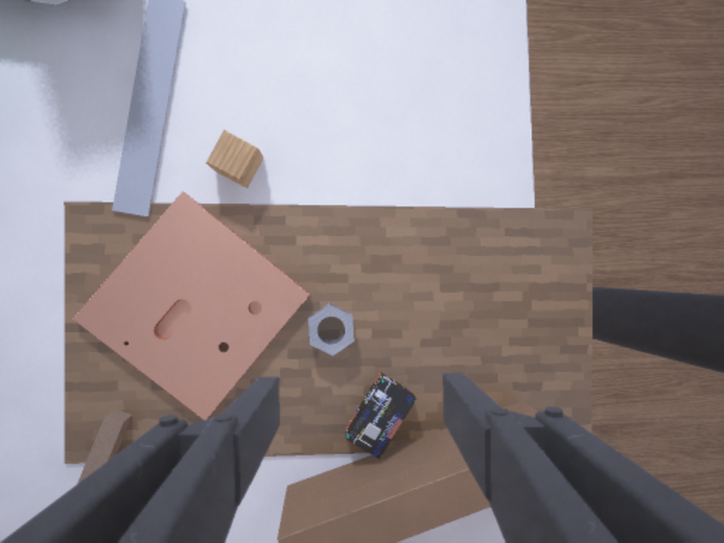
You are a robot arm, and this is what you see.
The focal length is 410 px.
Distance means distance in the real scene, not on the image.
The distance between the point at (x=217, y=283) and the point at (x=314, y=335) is 9.7 cm.
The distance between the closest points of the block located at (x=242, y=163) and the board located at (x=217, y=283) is 3.1 cm.
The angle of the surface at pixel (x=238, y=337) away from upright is 90 deg.
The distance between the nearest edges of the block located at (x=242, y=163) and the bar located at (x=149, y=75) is 4.9 cm.
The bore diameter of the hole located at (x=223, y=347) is 0.9 cm.
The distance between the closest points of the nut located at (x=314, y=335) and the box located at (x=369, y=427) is 4.1 cm.
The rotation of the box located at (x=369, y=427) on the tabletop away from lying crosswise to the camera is 58 deg.
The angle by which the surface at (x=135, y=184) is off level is 0 deg.
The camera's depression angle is 85 deg.
